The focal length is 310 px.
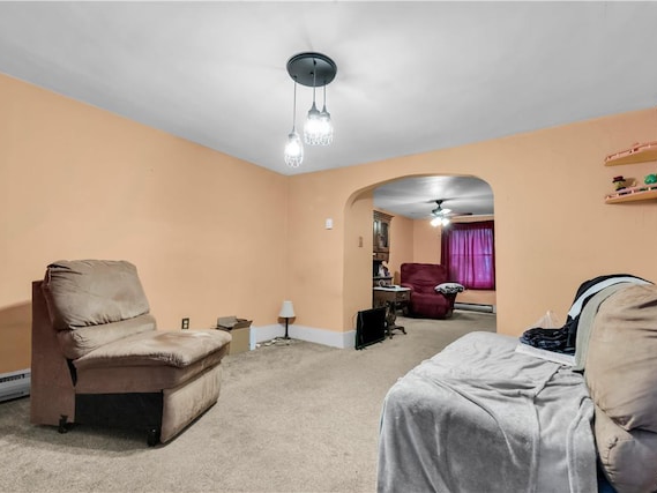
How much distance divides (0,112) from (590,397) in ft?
12.0

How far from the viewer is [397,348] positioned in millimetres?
3949

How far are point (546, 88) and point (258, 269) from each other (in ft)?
11.2

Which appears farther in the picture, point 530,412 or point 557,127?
point 557,127

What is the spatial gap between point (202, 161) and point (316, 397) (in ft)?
8.78

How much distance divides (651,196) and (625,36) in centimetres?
132

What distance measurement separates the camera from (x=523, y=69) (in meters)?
2.01

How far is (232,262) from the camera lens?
148 inches

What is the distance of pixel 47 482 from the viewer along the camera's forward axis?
4.62 feet

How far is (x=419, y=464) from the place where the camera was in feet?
3.51

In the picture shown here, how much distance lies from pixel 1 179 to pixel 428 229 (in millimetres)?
7883

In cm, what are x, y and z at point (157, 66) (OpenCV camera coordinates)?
(-110, -116, 203)

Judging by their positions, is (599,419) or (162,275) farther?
(162,275)

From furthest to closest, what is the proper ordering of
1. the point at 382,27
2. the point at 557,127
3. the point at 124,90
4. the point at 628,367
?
1. the point at 557,127
2. the point at 124,90
3. the point at 382,27
4. the point at 628,367

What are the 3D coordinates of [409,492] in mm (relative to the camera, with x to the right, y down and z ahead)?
(272, 827, 1055)

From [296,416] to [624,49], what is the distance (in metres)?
2.96

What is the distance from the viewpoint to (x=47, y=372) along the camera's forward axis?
1809 millimetres

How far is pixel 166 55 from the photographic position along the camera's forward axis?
193cm

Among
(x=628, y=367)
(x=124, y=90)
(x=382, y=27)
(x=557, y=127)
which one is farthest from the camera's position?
(x=557, y=127)

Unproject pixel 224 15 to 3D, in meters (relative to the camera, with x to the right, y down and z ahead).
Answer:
(-0.53, -1.18, 1.60)

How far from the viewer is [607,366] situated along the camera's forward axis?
3.16 ft

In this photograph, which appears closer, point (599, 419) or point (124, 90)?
point (599, 419)

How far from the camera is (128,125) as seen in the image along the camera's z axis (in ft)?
9.34
